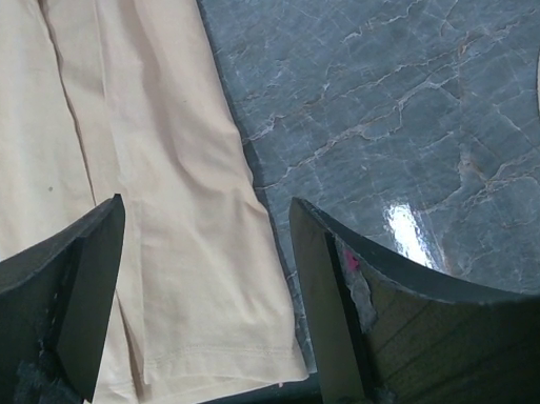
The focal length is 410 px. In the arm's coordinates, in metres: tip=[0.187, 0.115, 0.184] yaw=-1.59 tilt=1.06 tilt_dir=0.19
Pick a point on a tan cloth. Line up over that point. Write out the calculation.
Tan cloth: pixel (95, 101)
Going straight down, the gripper lands at: (289, 212)
Offset right in the picture ≈ -0.170 m
Offset up in the picture ≈ 0.102 m
Picture right, in the arm's axes = (cos(yaw), sin(yaw)) = (cos(-1.59), sin(-1.59)) = (-0.019, -1.000)
Picture up, in the arm's axes = (-sin(yaw), cos(yaw)) = (1.000, -0.019)
Move = offset right × picture right + offset up × picture up = -0.170 × (-0.019, -1.000) + 0.102 × (1.000, -0.019) = (0.105, 0.168) m
New position = tip + move = (0.187, 0.115) + (0.105, 0.168) = (0.292, 0.283) m
Length of the move = √(0.105² + 0.168²) = 0.198 m
Already lined up (within 0.02 m)? 0.198 ≥ 0.02, so no
